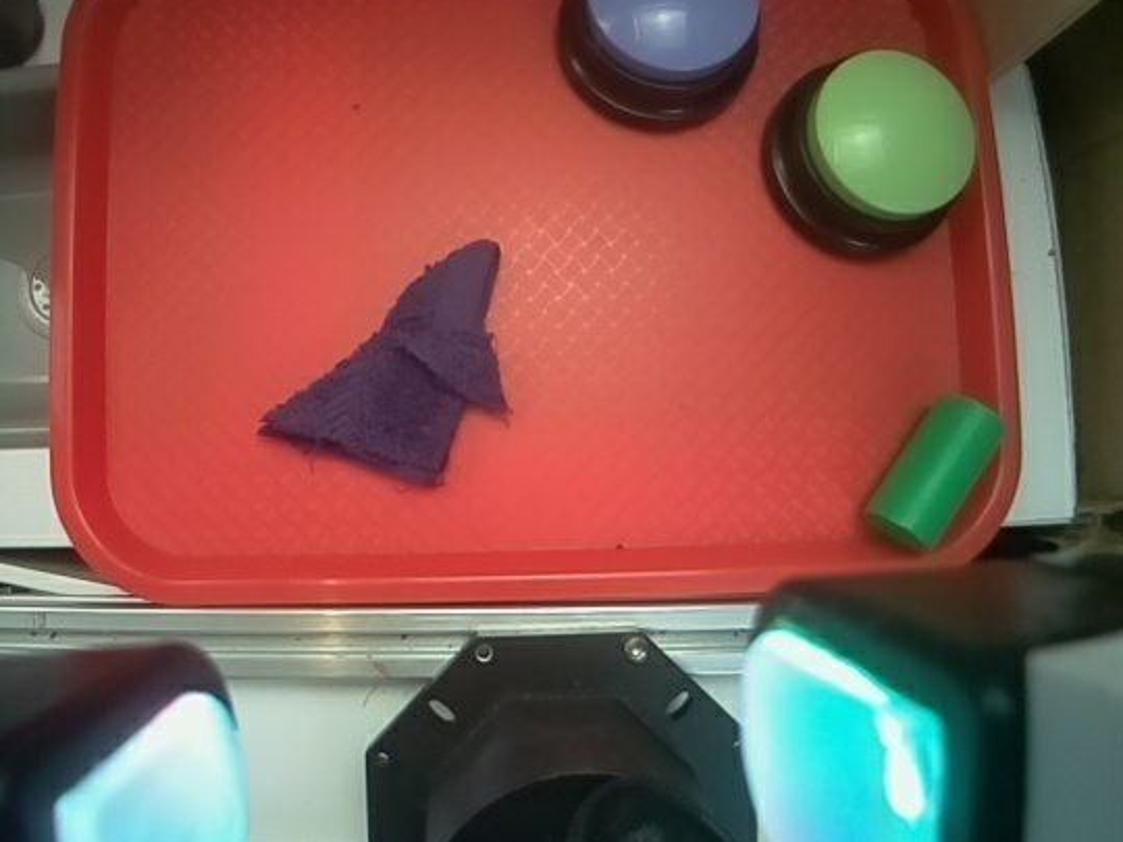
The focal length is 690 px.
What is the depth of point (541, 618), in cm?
27.8
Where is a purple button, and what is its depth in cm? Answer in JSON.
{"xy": [662, 17], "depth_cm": 27.3}
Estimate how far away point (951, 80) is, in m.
0.299
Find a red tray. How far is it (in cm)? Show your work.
Pixel: (181, 560)
Opposite edges: (53, 271), (1005, 271)
Size in the image = 1005 - 53 = 952 px
Real size ≈ 41.2 cm
Distance from the camera = focal length * real size / size in the image = 690 * 41.2 / 952 = 29.9 cm
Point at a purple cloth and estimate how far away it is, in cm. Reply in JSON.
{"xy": [402, 379], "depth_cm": 27.2}
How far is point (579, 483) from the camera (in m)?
0.290
